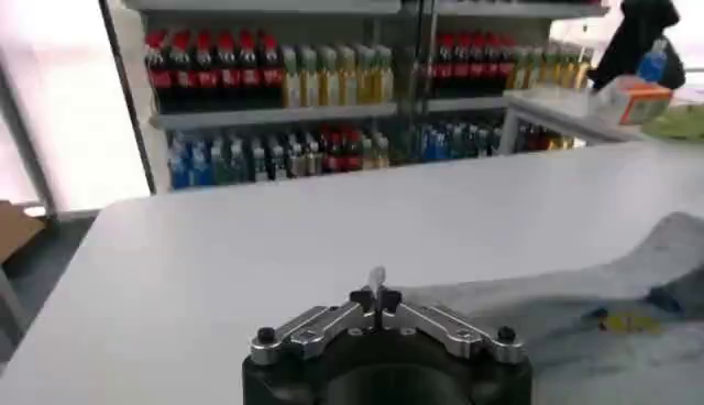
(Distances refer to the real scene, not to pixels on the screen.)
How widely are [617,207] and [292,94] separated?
1.052 m

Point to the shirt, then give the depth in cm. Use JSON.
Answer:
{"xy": [616, 314], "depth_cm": 36.3}

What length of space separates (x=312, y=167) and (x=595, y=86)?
121.2 centimetres

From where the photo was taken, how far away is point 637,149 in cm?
83.8

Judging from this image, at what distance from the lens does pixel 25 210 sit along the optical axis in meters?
1.749

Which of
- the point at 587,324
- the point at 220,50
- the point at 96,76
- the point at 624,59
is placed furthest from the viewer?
the point at 96,76

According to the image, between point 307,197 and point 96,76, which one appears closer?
point 307,197

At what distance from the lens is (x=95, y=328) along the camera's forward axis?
0.338 meters

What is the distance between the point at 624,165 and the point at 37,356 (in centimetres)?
96.0

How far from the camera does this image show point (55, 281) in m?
1.502

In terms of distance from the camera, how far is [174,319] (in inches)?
13.77

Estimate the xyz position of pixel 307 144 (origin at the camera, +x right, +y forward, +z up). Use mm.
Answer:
(-179, 1428, 245)

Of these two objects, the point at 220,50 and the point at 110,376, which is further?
the point at 220,50

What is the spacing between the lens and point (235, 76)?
1.223 meters

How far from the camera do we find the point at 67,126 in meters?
1.641

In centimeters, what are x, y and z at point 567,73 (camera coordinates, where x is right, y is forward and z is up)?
(95.6, 160.8, 59.8)

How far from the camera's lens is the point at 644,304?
378 mm

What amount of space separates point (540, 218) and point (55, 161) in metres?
2.046
